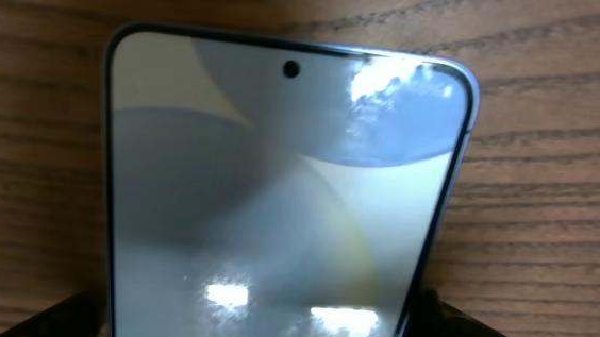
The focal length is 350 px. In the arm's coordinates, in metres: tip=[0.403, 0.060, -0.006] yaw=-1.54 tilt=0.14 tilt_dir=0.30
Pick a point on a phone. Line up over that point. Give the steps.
Phone: pixel (286, 142)
Where the gripper would land: (257, 314)
Offset right in the picture ≈ 0.006 m
Offset up in the picture ≈ 0.048 m
Picture right, in the arm's axes = (cos(yaw), sin(yaw)) = (cos(-1.54), sin(-1.54)) = (0.031, -1.000)
Picture up, in the arm's axes = (-sin(yaw), cos(yaw)) = (1.000, 0.031)
Move = offset right * picture right + offset up * picture up = 0.006 * (0.031, -1.000) + 0.048 * (1.000, 0.031) = (0.048, -0.005) m
New position = tip + move = (0.403, 0.060) + (0.048, -0.005) = (0.451, 0.055) m
Distance to move = sqrt(0.048^2 + (-0.005)^2) = 0.048 m
Lined up before the move (within 0.02 m)? 0.048 >= 0.02, so no
